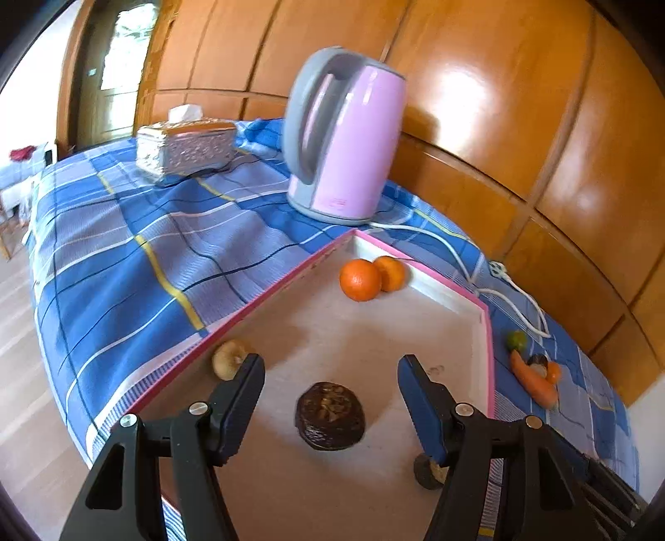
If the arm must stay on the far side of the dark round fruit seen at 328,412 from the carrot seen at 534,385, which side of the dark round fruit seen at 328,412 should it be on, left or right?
left

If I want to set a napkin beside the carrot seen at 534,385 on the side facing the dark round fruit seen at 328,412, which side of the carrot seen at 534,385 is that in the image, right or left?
left

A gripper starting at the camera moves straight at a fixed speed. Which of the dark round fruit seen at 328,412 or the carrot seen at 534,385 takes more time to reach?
the carrot

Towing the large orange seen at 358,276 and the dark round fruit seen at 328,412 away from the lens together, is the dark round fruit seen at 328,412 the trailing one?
yes

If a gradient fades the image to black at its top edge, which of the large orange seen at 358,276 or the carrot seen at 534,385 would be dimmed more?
the large orange

